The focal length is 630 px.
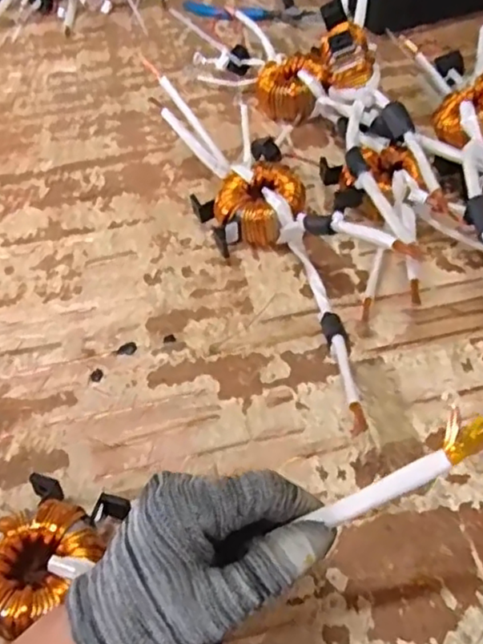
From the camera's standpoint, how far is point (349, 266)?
504 mm

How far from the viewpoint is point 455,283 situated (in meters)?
0.492

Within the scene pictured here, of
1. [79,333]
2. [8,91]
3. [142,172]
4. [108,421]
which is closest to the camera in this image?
[108,421]

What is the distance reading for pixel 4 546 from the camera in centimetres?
33.3

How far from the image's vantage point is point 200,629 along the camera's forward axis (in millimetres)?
251

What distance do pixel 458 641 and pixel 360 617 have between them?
2.06 inches

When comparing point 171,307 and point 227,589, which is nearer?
point 227,589

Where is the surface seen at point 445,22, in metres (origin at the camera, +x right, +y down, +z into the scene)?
(0.232, -0.341, 0.726)

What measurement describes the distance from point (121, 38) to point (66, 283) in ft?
1.228

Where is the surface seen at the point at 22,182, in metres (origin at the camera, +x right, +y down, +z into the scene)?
(-0.202, -0.128, 0.581)

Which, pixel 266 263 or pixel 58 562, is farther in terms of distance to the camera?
pixel 266 263

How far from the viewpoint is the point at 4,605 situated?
1.017 feet

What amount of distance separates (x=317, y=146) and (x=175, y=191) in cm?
14.4

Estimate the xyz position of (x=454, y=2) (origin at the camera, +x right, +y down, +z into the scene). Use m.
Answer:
(0.238, -0.357, 0.713)

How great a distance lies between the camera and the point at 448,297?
48.4 cm

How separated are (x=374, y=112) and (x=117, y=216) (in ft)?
0.783

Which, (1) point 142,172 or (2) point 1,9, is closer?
(1) point 142,172

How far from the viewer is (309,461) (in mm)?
402

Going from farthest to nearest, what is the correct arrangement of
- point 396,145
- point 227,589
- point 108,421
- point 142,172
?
point 142,172 > point 396,145 > point 108,421 > point 227,589

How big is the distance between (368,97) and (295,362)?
9.88 inches

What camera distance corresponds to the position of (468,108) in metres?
0.499

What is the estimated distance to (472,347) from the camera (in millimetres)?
453

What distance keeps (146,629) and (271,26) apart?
0.674 m
